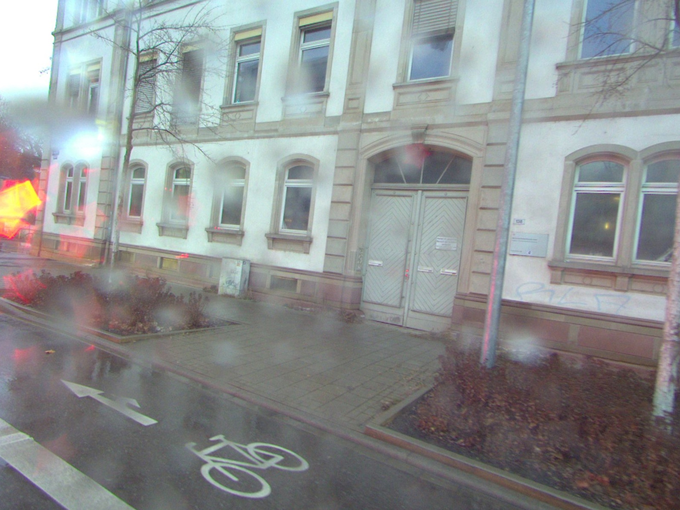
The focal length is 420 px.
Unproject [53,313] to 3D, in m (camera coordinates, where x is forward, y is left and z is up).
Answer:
(7.33, 5.12, -1.01)

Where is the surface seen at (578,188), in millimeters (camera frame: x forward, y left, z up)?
(8134, -4531, 1224)

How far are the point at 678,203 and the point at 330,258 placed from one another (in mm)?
6848

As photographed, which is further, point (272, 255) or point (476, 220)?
point (272, 255)

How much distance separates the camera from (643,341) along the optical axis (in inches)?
286

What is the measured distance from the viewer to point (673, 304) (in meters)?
7.14

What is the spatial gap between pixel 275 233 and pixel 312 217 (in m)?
1.32

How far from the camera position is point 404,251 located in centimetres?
1007

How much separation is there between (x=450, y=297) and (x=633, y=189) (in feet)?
12.7

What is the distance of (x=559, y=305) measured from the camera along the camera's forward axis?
798cm

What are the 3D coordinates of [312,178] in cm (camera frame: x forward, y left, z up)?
(1091, 73, 190)

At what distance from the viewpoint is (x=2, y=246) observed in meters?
14.7

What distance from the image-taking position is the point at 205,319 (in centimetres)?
795

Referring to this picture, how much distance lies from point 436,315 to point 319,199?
4.04m

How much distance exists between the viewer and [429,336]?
8.72 meters

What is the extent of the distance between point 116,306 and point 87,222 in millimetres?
10606

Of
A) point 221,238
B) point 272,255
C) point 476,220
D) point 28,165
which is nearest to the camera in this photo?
point 476,220

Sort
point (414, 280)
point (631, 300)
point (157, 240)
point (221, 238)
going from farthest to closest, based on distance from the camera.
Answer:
point (157, 240) > point (221, 238) > point (414, 280) > point (631, 300)

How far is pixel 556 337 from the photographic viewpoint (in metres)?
7.91

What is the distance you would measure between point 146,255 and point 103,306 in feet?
25.1

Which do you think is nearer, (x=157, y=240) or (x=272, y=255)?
(x=272, y=255)

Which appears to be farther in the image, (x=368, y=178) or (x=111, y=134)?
(x=111, y=134)

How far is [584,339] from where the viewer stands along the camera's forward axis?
25.2ft
